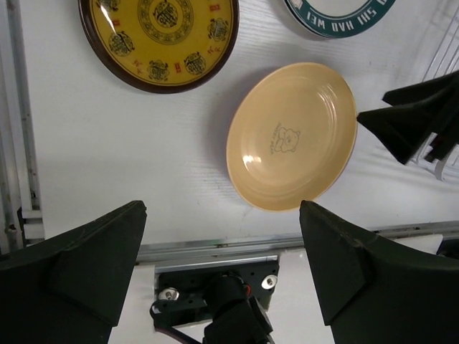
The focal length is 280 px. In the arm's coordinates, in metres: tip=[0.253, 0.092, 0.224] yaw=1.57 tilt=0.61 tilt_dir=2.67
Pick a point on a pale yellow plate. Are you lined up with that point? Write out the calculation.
Pale yellow plate: pixel (290, 136)
Going straight down, the gripper lands at: (172, 132)
Error right in the image ≈ 0.159 m
Error up in the image ≈ -0.016 m
Image right, in the arm's axes = (cos(yaw), sin(yaw)) = (cos(1.57), sin(1.57)) = (0.001, 1.000)
Image up, in the arm's axes = (-sin(yaw), cos(yaw)) = (-1.000, 0.001)
Move = error right × image right + error up × image up = 0.159 × (0.001, 1.000) + (-0.016) × (-1.000, 0.001) = (0.016, 0.159) m
Target = tip + move = (0.253, 0.092) + (0.016, 0.159) = (0.269, 0.251) m
Distance to move = √(0.016² + 0.159²) = 0.160 m
Lined up (within 0.02 m)? 0.160 ≥ 0.02, so no
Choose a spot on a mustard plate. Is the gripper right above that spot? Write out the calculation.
Mustard plate: pixel (158, 36)
Going straight down, the gripper lands at: (172, 132)
Error right in the image ≈ -0.009 m
Error up in the image ≈ 0.103 m
Image right, in the arm's axes = (cos(yaw), sin(yaw)) = (cos(1.57), sin(1.57)) = (0.001, 1.000)
Image up, in the arm's axes = (-sin(yaw), cos(yaw)) = (-1.000, 0.001)
Move = error right × image right + error up × image up = -0.009 × (0.001, 1.000) + 0.103 × (-1.000, 0.001) = (-0.103, -0.009) m
Target = tip + move = (0.253, 0.092) + (-0.103, -0.009) = (0.150, 0.083) m
Distance to move = √((-0.103)² + (-0.009)²) = 0.103 m
Lined up (within 0.02 m)? 0.103 ≥ 0.02, so no
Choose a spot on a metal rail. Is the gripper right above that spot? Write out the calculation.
Metal rail: pixel (18, 114)
Going straight down, the gripper lands at: (172, 132)
Error right in the image ≈ -0.157 m
Error up in the image ≈ 0.029 m
Image right, in the arm's axes = (cos(yaw), sin(yaw)) = (cos(1.57), sin(1.57)) = (0.001, 1.000)
Image up, in the arm's axes = (-sin(yaw), cos(yaw)) = (-1.000, 0.001)
Move = error right × image right + error up × image up = -0.157 × (0.001, 1.000) + 0.029 × (-1.000, 0.001) = (-0.029, -0.157) m
Target = tip + move = (0.253, 0.092) + (-0.029, -0.157) = (0.224, -0.065) m
Distance to move = √((-0.029)² + (-0.157)²) = 0.160 m
Lined up (within 0.02 m)? 0.160 ≥ 0.02, so no
